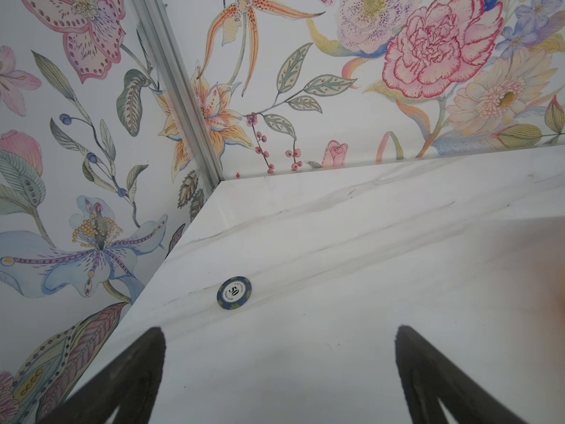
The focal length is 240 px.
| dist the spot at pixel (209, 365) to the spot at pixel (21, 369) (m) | 0.209 |
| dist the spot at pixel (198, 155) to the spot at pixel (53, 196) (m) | 0.281 |
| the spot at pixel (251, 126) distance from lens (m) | 0.492 |
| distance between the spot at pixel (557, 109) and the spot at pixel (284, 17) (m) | 0.458 |
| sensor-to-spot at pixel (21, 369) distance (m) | 0.247 |
